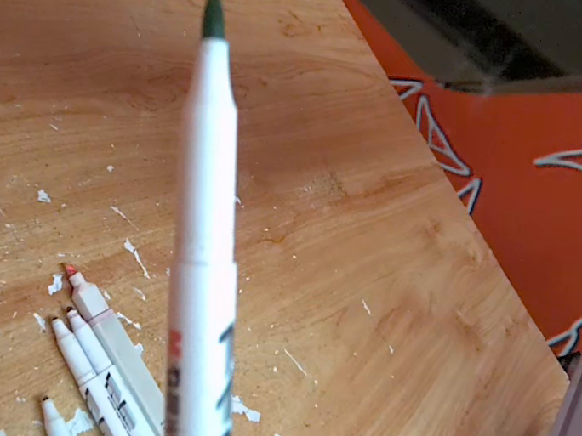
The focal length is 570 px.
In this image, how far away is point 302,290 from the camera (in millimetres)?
391

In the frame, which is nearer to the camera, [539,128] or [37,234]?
[37,234]

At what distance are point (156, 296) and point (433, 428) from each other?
0.792ft

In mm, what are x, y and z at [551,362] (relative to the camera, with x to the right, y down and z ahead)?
(263, 144, 652)

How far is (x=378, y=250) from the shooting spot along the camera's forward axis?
19.43 inches

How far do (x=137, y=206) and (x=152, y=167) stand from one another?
0.110ft

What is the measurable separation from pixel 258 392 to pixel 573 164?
1.755 ft

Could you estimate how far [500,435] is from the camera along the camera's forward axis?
49.9 cm

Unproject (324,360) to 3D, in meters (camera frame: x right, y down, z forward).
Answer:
(0.019, 0.086, 0.372)

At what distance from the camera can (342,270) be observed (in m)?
0.44

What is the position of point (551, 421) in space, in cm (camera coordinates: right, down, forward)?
(23.7, 18.2, 58.1)

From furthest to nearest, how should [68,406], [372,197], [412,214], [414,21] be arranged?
1. [412,214]
2. [372,197]
3. [68,406]
4. [414,21]

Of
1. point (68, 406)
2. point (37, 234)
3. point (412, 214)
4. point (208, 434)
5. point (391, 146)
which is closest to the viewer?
point (208, 434)

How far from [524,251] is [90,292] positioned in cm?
62.1

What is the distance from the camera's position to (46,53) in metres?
0.32

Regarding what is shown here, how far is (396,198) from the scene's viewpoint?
0.57 metres

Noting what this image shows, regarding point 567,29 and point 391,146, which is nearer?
point 567,29

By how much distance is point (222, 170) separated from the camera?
0.08m

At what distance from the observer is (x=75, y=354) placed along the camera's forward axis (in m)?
0.23

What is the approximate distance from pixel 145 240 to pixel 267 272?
3.72 inches

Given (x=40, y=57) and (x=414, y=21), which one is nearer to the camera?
(x=414, y=21)

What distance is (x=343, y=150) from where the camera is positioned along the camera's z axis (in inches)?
21.03

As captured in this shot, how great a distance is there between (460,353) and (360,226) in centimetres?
13.4
